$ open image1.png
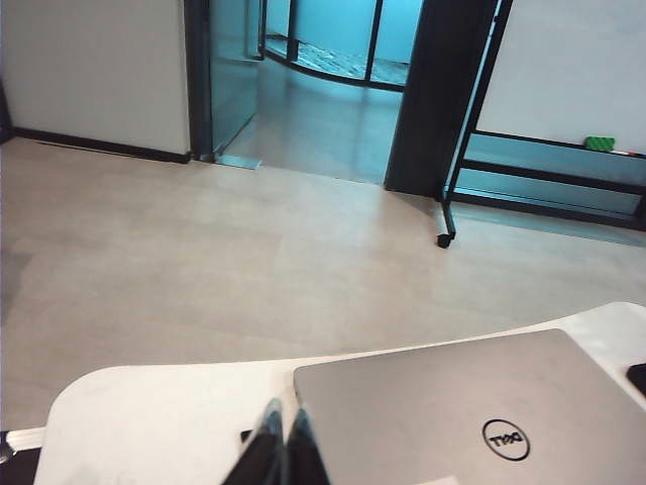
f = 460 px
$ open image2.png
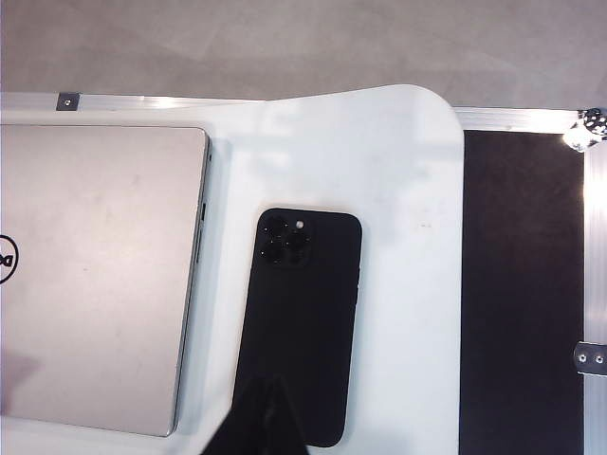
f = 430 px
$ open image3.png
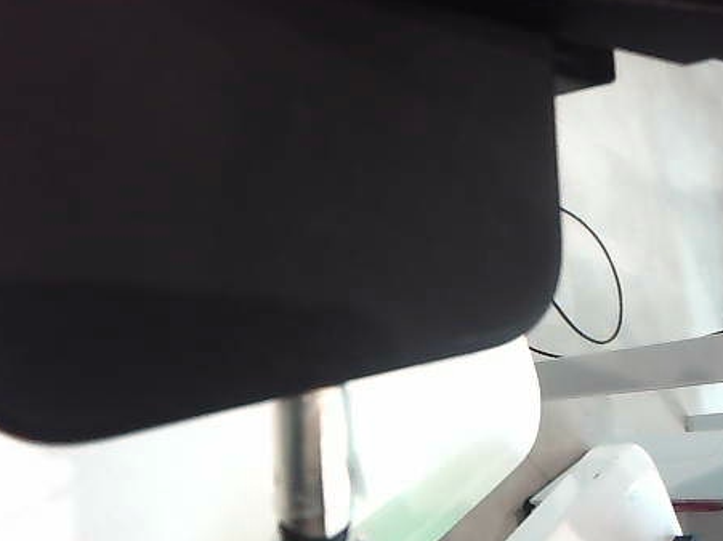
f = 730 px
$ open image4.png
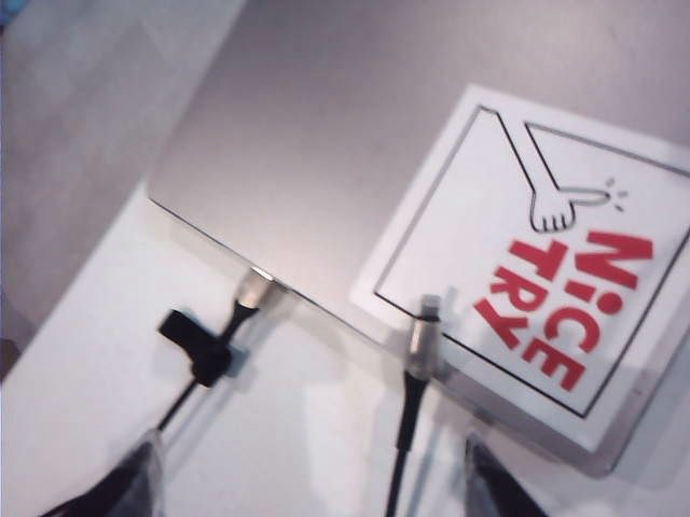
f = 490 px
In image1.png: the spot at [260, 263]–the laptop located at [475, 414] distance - 1.42 meters.
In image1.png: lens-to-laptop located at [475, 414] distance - 0.41 meters.
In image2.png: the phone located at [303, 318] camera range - 0.30 meters.
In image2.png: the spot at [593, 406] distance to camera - 0.42 meters.
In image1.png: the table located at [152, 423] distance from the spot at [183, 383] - 0.05 meters.
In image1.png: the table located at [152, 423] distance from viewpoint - 0.39 meters.
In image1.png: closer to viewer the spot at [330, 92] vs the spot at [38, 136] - The spot at [38, 136].
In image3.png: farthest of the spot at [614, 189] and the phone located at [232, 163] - The spot at [614, 189].
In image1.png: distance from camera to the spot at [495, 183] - 2.45 meters.
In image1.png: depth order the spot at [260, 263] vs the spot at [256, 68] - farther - The spot at [256, 68].
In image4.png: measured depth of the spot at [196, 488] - 0.20 meters.
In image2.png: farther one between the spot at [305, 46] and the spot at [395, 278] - The spot at [305, 46].
